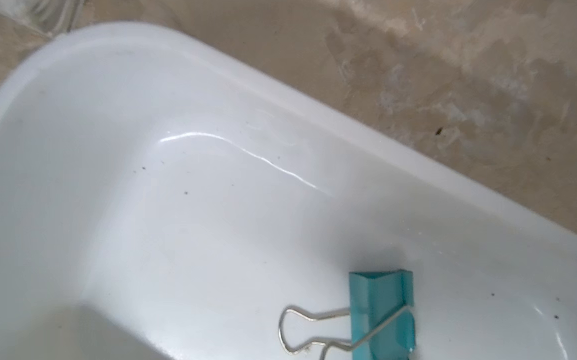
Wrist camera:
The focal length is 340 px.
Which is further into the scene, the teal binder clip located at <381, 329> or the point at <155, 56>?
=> The teal binder clip located at <381, 329>
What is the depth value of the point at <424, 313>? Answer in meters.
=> 0.149 meters
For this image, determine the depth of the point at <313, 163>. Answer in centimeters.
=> 15.8 centimeters
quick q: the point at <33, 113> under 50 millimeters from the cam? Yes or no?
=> No
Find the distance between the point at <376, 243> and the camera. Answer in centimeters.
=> 15.3 centimeters
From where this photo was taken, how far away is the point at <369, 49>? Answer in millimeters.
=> 163 millimeters
